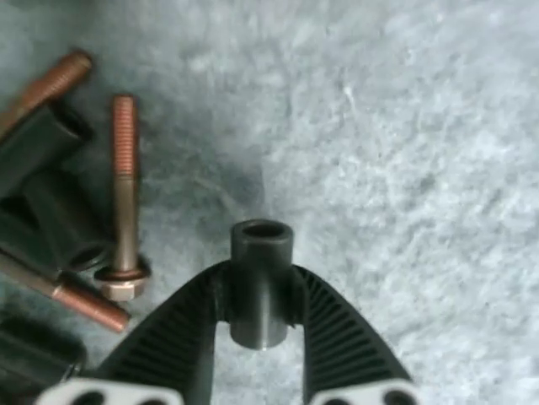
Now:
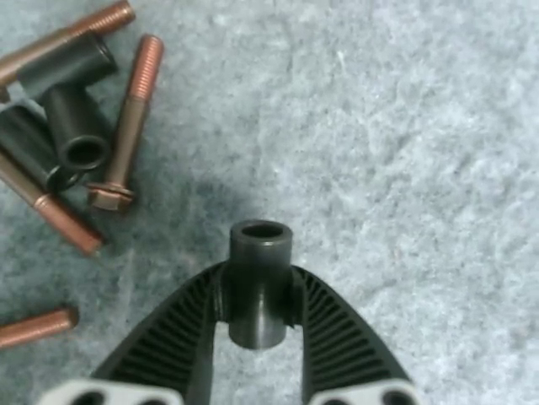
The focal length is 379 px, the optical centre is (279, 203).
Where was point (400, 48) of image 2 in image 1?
[420, 69]
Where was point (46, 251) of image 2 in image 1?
[76, 327]
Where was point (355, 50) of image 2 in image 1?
[366, 78]
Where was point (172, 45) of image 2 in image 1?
[147, 95]
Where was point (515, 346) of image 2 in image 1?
[535, 370]
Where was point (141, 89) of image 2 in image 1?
[125, 164]
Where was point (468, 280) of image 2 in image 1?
[493, 318]
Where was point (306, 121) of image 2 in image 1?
[316, 175]
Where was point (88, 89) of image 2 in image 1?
[64, 163]
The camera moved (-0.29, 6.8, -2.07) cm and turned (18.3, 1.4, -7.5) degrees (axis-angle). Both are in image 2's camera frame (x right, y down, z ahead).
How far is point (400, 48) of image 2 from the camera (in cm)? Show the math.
In image 1: (420, 69)
Lens distortion: small
Without the rotation = (420, 69) rotated by (-18.3, -1.4, 7.5) degrees = (410, 213)
Shift in y = 213 - 48 = 165 px
Pixels from centre = 213 - 203 = 10 px
Depth = (focal length * move down - pixels from centre * move ahead) / shift = (379 * 6.8 - 10 * (-2.07)) / 165 = (2577.2 - (-20.7)) / 165 = 2597.9 / 165 = 15.7 cm
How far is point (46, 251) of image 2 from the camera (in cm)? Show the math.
In image 1: (76, 327)
Lens distortion: small
Without the rotation = (76, 327) rotated by (-18.3, -1.4, 7.5) degrees = (2, 449)
Shift in y = 449 - 251 = 198 px
Pixels from centre = 449 - 203 = 246 px
Depth = (focal length * move down - pixels from centre * move ahead) / shift = (379 * 6.8 - 246 * (-2.07)) / 198 = (2577.2 - (-509.22)) / 198 = 3086.42 / 198 = 15.6 cm
